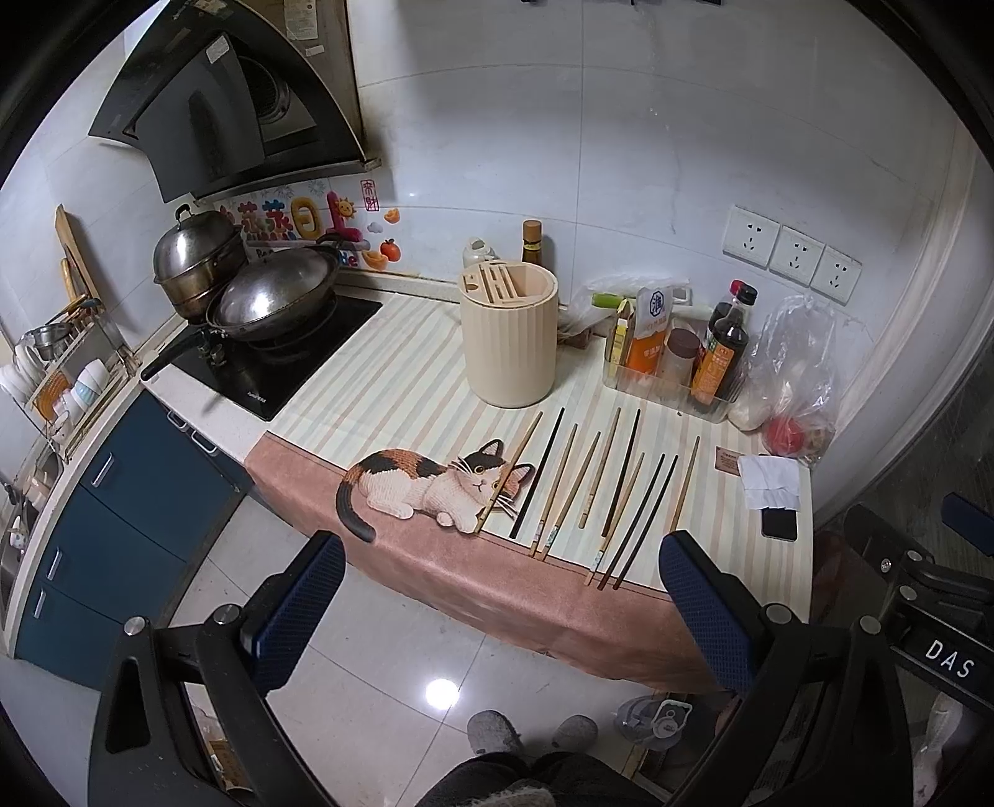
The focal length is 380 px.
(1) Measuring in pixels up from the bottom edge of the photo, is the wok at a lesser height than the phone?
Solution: no
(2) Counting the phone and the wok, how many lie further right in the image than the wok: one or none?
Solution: one
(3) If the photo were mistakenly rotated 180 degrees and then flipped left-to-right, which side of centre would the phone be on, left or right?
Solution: right
